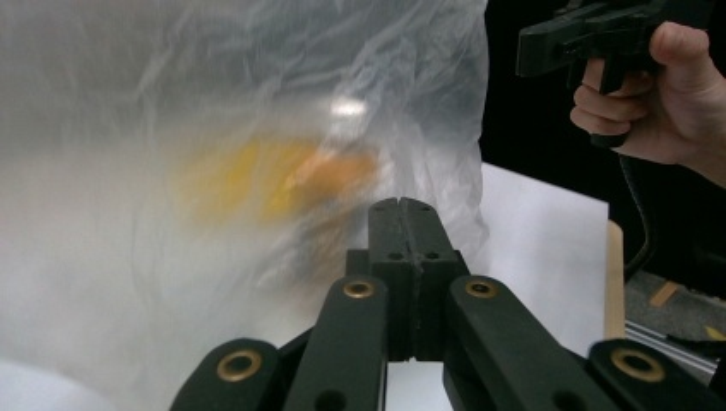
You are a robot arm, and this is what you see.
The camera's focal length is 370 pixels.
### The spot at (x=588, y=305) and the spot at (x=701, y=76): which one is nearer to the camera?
Of the spot at (x=588, y=305) and the spot at (x=701, y=76), the lower depth value goes to the spot at (x=701, y=76).

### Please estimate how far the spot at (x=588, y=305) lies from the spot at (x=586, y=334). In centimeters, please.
The 3D distance between the spot at (x=588, y=305) and the spot at (x=586, y=334) comes to 4 cm.

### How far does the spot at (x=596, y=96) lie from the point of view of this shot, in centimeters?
Measured from the camera, the spot at (x=596, y=96) is 26 cm away.

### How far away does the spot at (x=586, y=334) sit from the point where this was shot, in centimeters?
The depth of the spot at (x=586, y=334) is 31 cm.

